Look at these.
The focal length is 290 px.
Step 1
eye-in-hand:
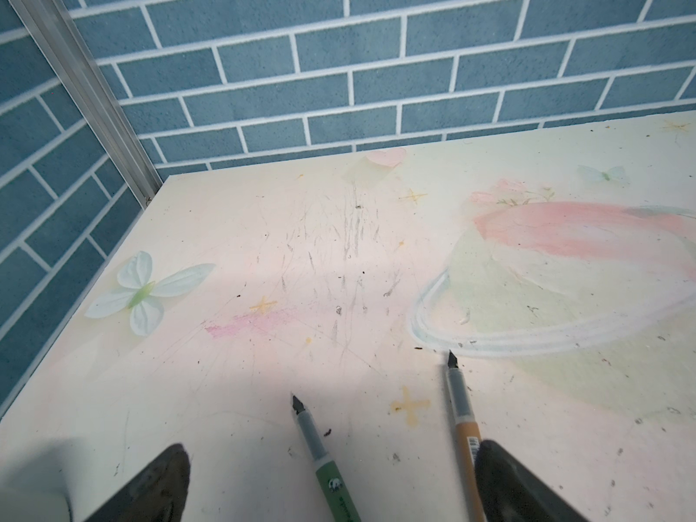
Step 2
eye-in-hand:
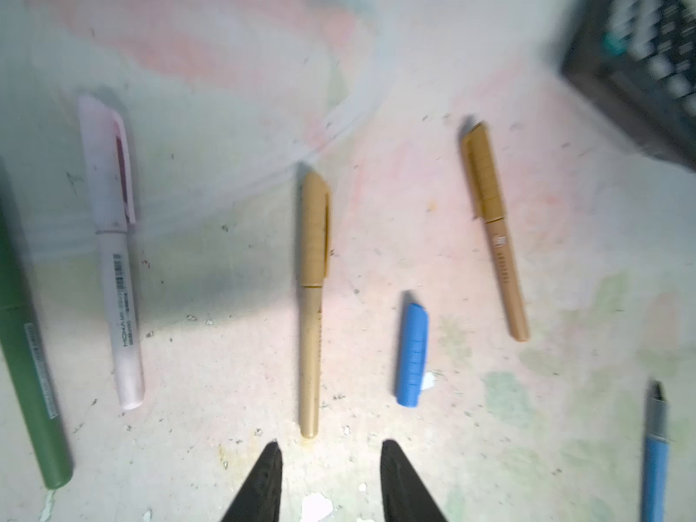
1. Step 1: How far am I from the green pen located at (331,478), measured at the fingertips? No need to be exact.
0.07 meters
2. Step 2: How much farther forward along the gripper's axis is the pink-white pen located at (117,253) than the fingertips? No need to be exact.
0.07 meters
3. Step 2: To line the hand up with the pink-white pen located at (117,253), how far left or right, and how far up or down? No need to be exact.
0.10 meters to the left; 0.04 meters up
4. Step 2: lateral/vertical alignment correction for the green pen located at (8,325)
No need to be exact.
0.14 meters to the left; 0.01 meters up
